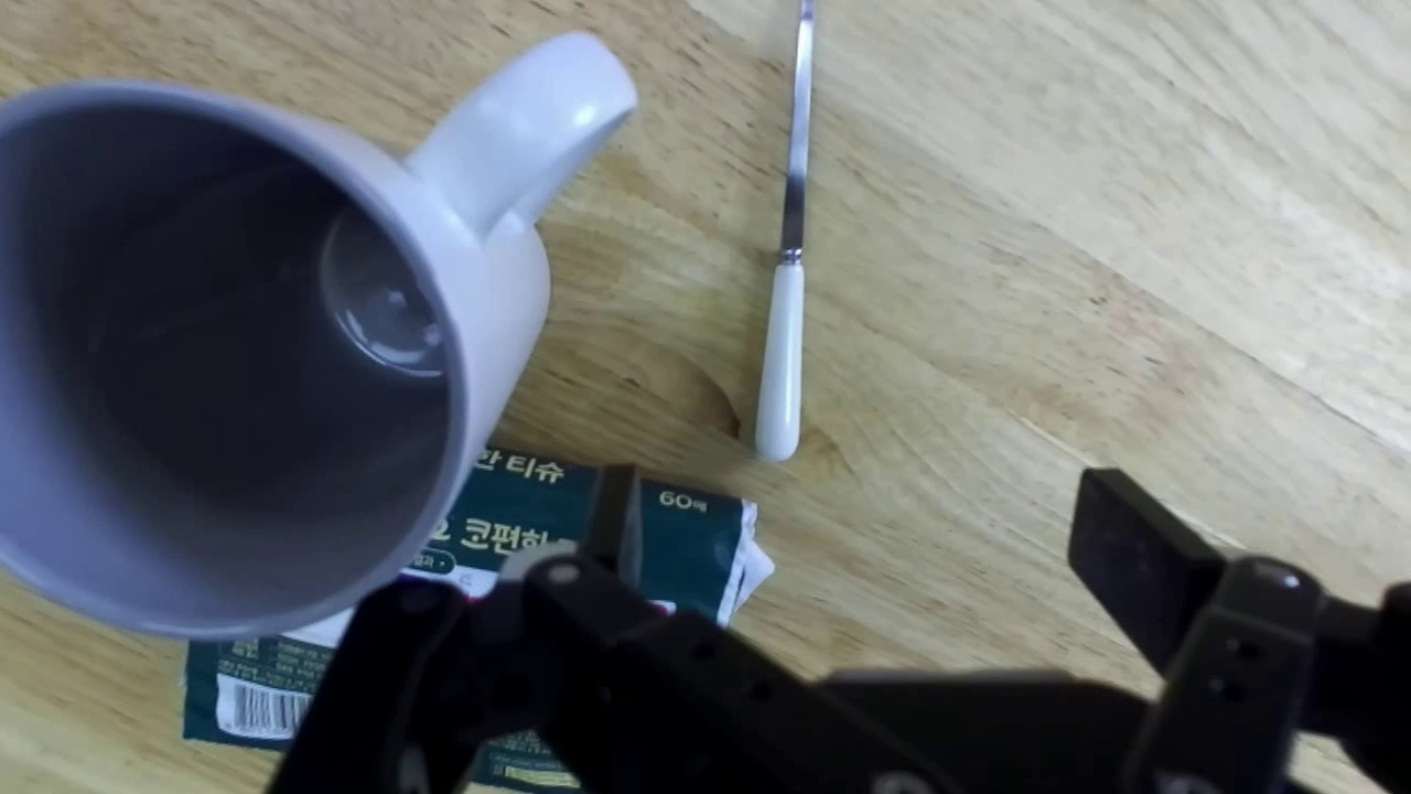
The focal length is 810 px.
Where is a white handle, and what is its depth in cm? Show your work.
Location: (781, 382)
Edges: (776, 460), (783, 265)
Size in pixels = √((783 − 776)² + (460 − 265)²) = 195 px
True size ≈ 6.0 cm
Distance from the camera = focal length × true size / size in pixels = 810 × 6.0 / 195 = 24.9 cm
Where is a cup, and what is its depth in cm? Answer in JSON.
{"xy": [277, 288], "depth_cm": 21.3}
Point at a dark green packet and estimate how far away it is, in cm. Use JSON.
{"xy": [521, 503], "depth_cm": 23.4}
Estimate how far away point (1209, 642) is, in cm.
9.3
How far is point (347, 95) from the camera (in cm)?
22.6
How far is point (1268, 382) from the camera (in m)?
0.256
